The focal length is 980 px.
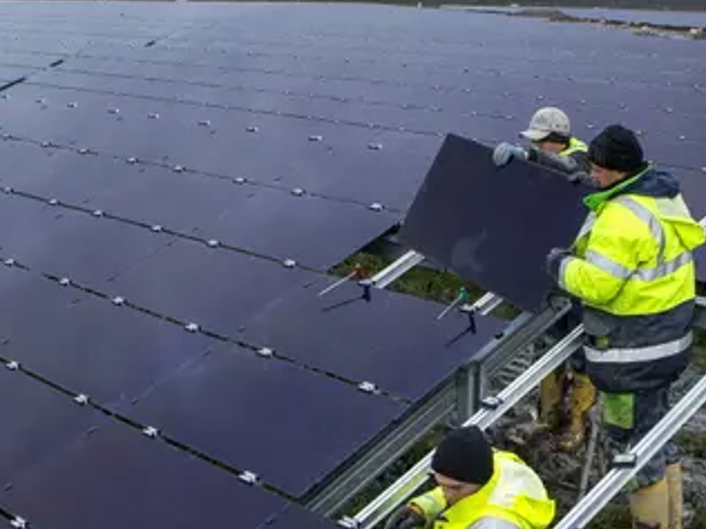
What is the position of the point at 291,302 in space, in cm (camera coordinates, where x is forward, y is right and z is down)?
(650, -39, 25)

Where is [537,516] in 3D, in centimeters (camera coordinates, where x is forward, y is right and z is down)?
(427, 81, 111)

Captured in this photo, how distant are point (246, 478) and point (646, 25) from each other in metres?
37.9

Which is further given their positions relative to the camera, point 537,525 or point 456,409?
point 456,409

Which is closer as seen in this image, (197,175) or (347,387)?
(347,387)

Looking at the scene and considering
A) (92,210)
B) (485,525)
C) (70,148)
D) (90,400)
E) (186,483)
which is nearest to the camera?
(485,525)

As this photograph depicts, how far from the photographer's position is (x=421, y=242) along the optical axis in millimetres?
6731

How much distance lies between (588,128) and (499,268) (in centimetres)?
769

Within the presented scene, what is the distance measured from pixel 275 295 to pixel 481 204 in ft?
4.93

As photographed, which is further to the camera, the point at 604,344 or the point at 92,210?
the point at 92,210

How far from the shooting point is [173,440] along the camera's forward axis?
5.48 m

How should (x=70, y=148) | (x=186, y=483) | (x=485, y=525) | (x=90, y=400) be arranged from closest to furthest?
(x=485, y=525)
(x=186, y=483)
(x=90, y=400)
(x=70, y=148)

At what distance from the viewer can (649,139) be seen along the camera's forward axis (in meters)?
11.7

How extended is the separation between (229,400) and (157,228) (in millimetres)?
3178

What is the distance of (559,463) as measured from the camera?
298 inches

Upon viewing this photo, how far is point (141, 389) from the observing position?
19.8 ft

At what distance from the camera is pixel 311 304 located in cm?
639

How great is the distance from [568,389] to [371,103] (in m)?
7.21

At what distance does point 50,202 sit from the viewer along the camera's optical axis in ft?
31.8

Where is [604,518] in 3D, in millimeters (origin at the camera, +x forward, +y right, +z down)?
(6758, 1763, 1783)

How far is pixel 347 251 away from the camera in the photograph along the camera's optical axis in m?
7.36

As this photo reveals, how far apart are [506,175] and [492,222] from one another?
1.06ft

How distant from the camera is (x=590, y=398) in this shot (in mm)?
7521
